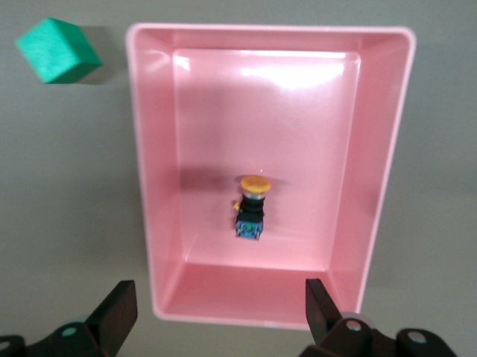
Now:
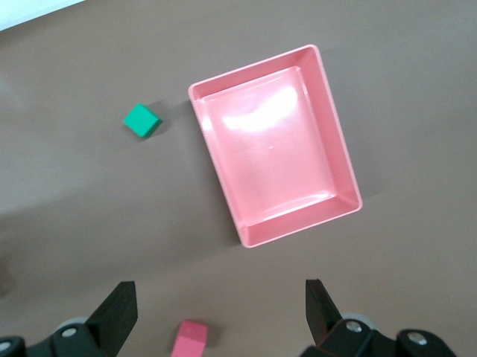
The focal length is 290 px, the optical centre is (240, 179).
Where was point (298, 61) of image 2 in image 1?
[366, 50]
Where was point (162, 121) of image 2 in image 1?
[98, 65]
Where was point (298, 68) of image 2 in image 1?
[359, 61]
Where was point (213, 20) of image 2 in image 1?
out of view
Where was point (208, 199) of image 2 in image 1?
[141, 207]
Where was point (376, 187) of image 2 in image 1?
[388, 280]
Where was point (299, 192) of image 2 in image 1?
[277, 247]
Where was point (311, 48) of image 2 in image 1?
[404, 37]
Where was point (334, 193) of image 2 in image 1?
[324, 266]
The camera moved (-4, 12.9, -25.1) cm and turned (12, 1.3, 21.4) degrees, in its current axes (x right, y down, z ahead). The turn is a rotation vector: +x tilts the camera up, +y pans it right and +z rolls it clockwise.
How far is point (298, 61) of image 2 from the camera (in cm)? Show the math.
Same point in image 1: (366, 50)
Lens distortion: small
With the camera's turn undone = (366, 50) rotated by (-12, -1.3, -21.4) degrees = (309, 85)
Disparity in y = 85 - 61 = 24 px
Pixels from centre = 85 - 179 = -94 px
Depth = (focal length × move down - pixels from centre × move ahead) / disparity = (290 × 12.9 - (-94) × (-25.1)) / 24 = (3741 - 2359.4) / 24 = 1381.6 / 24 = 57.6 cm
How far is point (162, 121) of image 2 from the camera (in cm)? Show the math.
Same point in image 1: (98, 65)
Lens distortion: small
With the camera's turn undone = (98, 65) rotated by (-12, -1.3, -21.4) degrees = (75, 186)
Disparity in x = 75 - 162 = -87 px
Pixels from centre = 75 - 240 = -165 px
Depth = (focal length × move right - pixels from centre × move ahead) / disparity = (290 × (-4) - (-165) × (-25.1)) / (-87) = (-1160 - 4141.5) / (-87) = -5301.5 / (-87) = 60.9 cm
